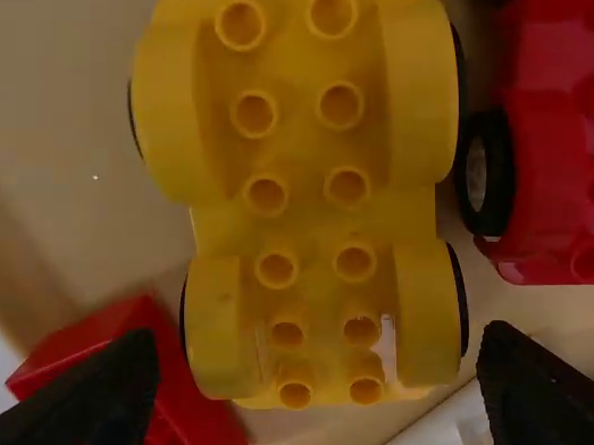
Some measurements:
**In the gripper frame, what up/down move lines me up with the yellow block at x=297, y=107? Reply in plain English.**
The TCP, moving up or down in the gripper's own frame to center on the yellow block at x=297, y=107, needs to go 5.1 centimeters up.

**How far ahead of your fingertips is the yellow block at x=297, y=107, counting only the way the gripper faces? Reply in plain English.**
The forward distance from the fingertips along the gripper's pointing direction to the yellow block at x=297, y=107 is 0.8 centimeters.

